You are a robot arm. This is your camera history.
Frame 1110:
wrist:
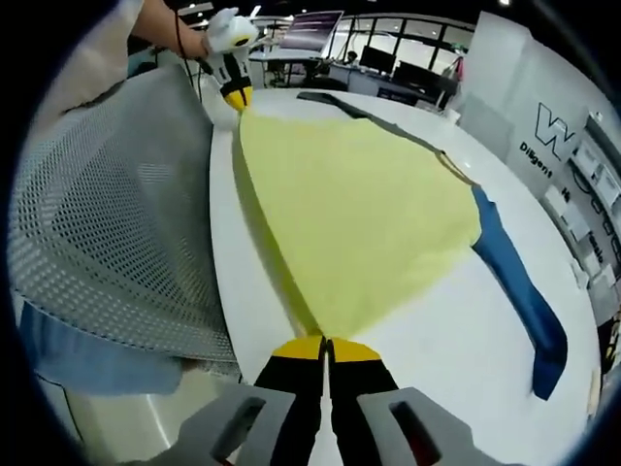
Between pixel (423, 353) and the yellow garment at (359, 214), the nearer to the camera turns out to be pixel (423, 353).
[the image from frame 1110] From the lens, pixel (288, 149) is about 26.8 cm away.
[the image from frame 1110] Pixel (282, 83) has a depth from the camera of 296.0 cm.
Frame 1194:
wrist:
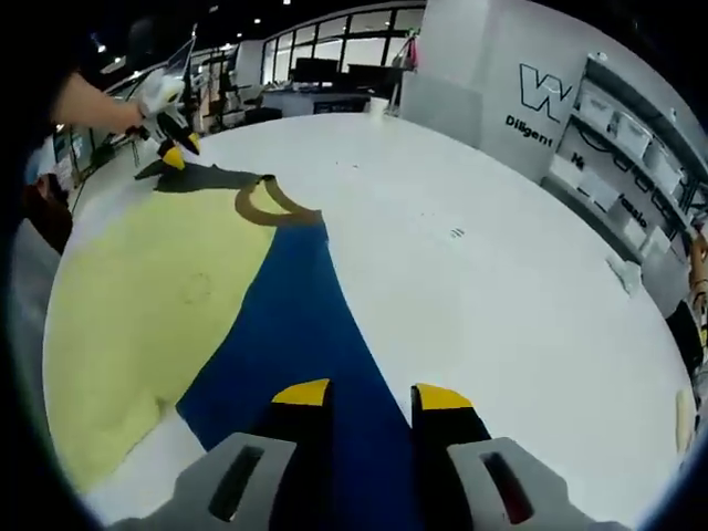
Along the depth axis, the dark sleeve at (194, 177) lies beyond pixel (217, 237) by 8.5 cm.
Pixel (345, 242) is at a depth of 22.4 cm.
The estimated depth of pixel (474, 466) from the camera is 4.3 cm.
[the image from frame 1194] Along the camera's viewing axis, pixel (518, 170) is 177.9 cm out.
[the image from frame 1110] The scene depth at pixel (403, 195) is 24.7 cm.
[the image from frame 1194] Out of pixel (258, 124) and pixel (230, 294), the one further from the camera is pixel (258, 124).
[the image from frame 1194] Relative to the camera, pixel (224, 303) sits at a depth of 15.6 cm.
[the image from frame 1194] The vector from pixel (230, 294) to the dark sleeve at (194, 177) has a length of 28.6 cm.
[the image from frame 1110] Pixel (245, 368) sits 10.9 cm from the camera.
